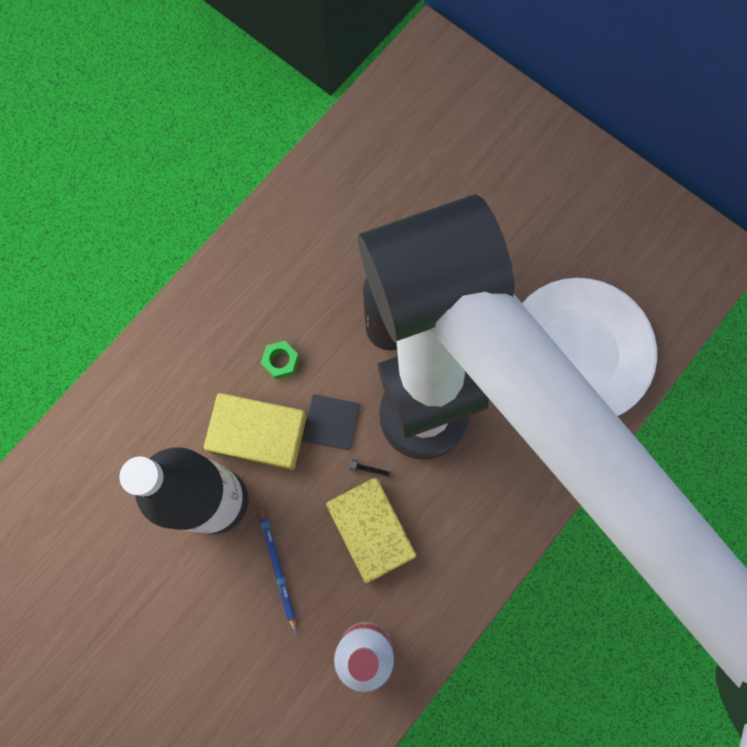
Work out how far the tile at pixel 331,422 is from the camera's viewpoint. 94.0 centimetres
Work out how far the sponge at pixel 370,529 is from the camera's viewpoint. 88.2 centimetres
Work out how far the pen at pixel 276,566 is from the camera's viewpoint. 90.0 centimetres
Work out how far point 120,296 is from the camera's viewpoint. 171.9 centimetres
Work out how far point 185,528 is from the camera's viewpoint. 75.2 centimetres
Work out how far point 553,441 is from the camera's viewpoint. 54.1 centimetres
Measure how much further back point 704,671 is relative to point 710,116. 64.5 centimetres
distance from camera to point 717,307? 97.2 centimetres
